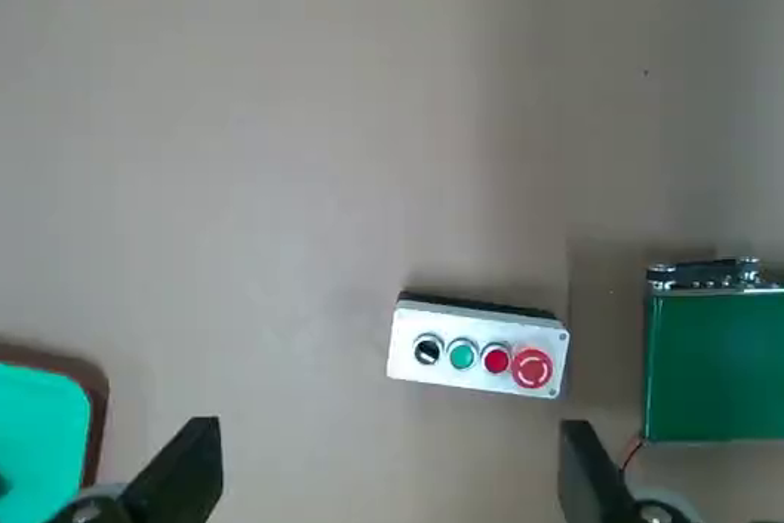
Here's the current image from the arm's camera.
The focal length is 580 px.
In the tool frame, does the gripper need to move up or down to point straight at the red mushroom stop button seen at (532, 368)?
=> In gripper coordinates, pointing straight at the red mushroom stop button seen at (532, 368) requires the gripper to move down.
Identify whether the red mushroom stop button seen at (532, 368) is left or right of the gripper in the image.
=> For the red mushroom stop button seen at (532, 368), it's right.
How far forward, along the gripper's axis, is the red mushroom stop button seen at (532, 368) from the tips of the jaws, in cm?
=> About 37.3 centimeters along the axis.
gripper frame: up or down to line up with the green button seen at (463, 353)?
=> For pointing at the green button seen at (463, 353), the required vertical shift in the end effector's frame is down.
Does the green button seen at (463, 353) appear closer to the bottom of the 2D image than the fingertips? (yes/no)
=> No.
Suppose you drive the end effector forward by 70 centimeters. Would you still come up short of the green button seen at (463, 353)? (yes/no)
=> no
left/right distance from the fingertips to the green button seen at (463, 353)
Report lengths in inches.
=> Looks like 1.5 inches to the right.
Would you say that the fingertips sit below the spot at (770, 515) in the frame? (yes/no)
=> No.
